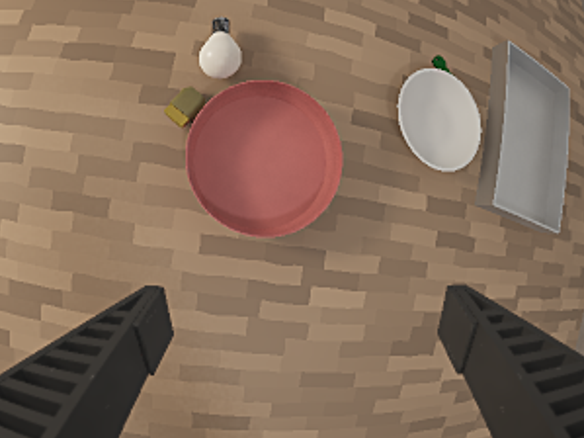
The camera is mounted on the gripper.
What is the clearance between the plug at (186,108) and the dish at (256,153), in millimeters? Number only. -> 7
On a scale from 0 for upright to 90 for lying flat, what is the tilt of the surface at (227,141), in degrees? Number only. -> 90
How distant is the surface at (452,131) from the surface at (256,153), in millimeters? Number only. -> 223
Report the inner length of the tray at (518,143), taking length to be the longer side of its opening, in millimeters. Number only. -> 215
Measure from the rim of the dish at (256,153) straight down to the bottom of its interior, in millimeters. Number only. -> 27
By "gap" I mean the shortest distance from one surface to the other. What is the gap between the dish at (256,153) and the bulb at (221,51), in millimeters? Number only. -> 16
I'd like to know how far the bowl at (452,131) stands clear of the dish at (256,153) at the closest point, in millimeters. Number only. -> 71
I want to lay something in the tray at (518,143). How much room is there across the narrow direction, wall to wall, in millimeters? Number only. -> 137
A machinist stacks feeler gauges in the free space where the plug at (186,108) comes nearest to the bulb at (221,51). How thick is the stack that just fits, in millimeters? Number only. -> 17
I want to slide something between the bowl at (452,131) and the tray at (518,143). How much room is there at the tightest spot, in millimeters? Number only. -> 29
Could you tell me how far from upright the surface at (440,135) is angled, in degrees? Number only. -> 88
